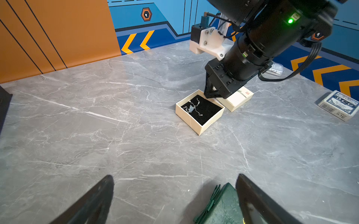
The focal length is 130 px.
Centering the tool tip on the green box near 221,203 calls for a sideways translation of 6.5 cm to the right.
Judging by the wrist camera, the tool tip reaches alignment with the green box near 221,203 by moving down.
